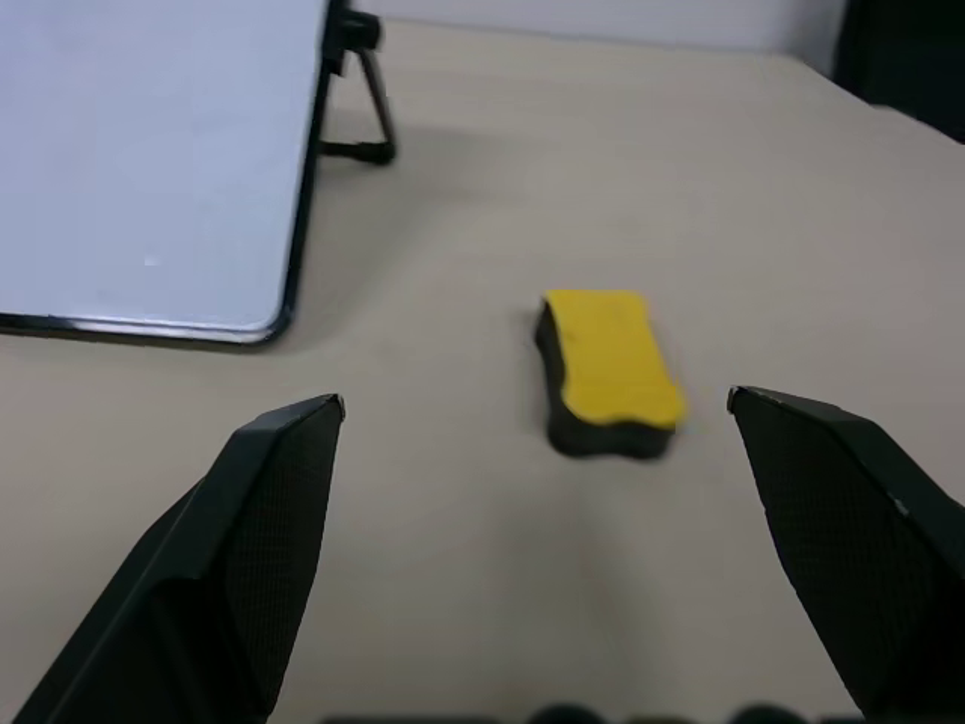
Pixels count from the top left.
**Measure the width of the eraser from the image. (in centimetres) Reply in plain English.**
From the image, the width of the eraser is estimated at 4 cm.

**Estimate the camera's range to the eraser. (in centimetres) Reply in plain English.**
In this image, the depth of the eraser is roughly 19 cm.

